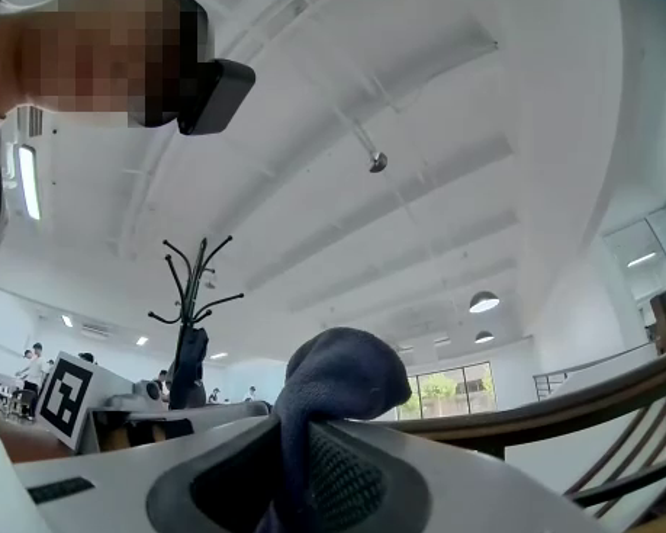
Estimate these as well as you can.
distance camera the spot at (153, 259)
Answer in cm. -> Approx. 388.1 cm.
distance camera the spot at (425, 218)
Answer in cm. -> Approx. 442.1 cm.
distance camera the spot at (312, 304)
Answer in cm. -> Approx. 623.6 cm.
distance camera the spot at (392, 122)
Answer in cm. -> Approx. 308.5 cm.
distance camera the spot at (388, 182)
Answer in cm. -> Approx. 385.6 cm.
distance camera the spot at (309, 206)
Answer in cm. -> Approx. 401.2 cm.
